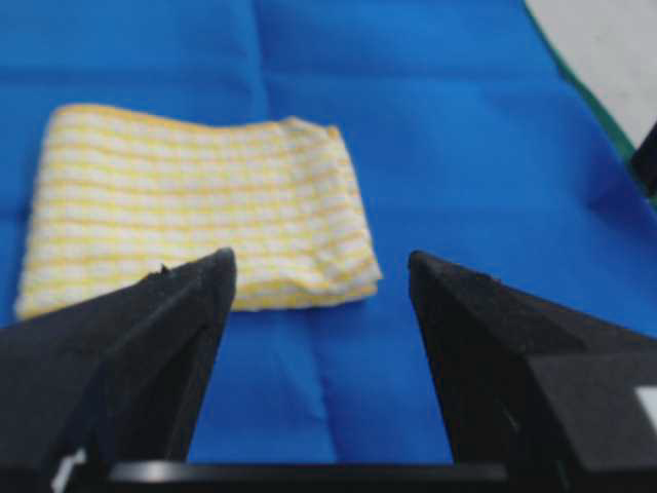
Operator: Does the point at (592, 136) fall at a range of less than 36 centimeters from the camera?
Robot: nope
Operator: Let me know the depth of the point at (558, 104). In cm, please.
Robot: 51.7 centimeters
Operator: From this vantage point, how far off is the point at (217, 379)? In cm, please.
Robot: 32.8 centimeters
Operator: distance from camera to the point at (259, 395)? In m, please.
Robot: 0.326 meters
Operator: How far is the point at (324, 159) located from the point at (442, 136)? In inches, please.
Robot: 4.1 inches
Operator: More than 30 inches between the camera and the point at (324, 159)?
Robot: nope
